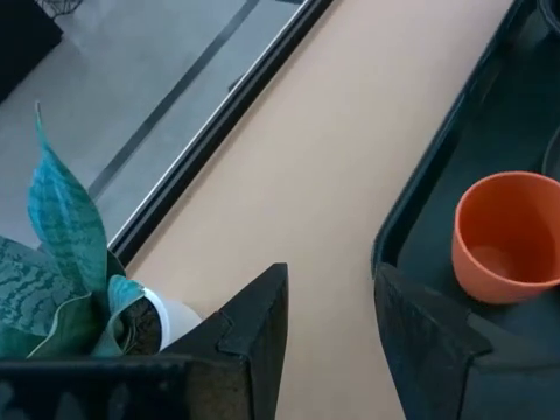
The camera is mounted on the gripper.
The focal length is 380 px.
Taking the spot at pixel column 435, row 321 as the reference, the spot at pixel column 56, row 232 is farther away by 16cm.
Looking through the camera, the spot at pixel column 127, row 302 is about 18cm away.
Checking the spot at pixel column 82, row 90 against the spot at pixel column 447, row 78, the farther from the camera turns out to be the spot at pixel column 82, row 90.
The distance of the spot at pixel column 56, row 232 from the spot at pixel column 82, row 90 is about 229cm.
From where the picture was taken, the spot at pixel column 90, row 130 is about 200cm away.
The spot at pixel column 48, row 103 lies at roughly 221cm from the camera.
